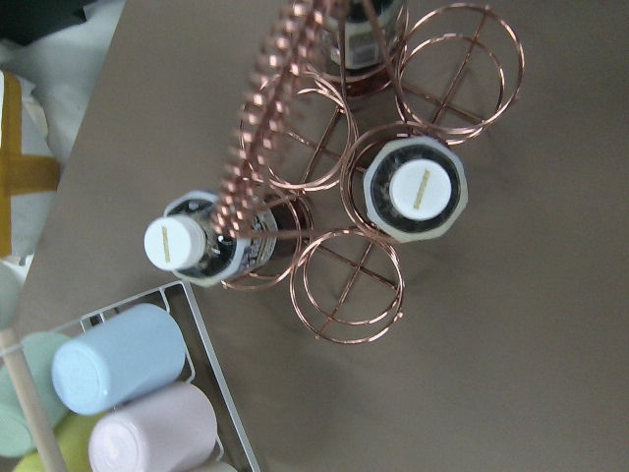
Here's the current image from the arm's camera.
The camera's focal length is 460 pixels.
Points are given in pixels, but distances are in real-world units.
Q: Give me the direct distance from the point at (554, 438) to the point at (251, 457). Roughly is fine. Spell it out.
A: Two hundred ninety-four millimetres
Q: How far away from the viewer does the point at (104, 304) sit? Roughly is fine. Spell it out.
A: Four hundred seventy millimetres
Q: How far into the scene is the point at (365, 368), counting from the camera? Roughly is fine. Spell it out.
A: Four hundred forty-four millimetres
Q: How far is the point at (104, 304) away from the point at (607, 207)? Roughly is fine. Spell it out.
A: Four hundred eighty-six millimetres
